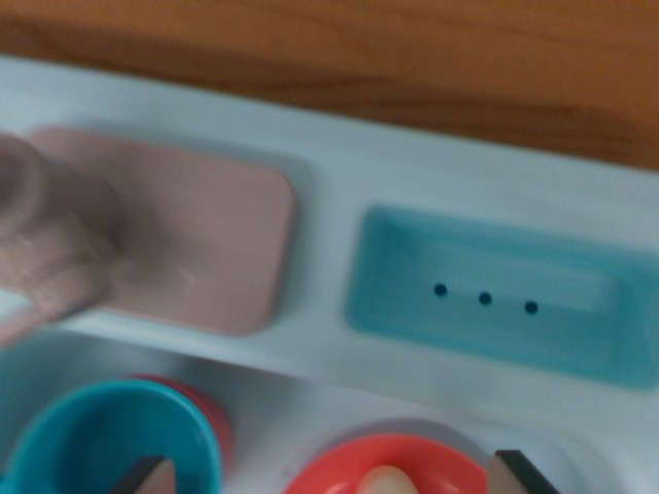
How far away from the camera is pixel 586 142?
28.9 centimetres

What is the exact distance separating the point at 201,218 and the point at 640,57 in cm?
22.8

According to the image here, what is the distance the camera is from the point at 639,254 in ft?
0.624

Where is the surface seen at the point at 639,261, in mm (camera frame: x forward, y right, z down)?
(195, 94, 2)

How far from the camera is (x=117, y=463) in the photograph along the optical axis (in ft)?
0.732

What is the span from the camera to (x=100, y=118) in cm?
19.5

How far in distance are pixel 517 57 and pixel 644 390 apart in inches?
6.83

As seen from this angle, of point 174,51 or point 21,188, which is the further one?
point 174,51

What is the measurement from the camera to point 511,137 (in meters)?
0.292

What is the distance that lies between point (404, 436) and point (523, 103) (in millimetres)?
162

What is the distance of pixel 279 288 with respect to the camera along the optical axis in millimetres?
179

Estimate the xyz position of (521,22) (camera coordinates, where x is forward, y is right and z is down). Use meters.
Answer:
(0.297, 0.088, -0.108)

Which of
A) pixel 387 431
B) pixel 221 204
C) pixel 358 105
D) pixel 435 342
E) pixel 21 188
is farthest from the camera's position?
pixel 358 105

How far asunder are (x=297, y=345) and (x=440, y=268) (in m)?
0.070

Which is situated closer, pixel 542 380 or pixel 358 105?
pixel 542 380

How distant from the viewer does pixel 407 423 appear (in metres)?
0.242

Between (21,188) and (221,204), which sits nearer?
(21,188)

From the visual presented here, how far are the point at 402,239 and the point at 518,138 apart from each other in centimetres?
10.1

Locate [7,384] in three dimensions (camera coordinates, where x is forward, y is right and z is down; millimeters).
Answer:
(210, -108, 43)

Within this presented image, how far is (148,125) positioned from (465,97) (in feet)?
0.520

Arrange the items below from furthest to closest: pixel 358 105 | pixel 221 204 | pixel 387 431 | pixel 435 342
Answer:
pixel 358 105 → pixel 387 431 → pixel 435 342 → pixel 221 204

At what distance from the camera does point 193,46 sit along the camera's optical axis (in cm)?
30.3

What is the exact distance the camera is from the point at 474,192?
0.189 m
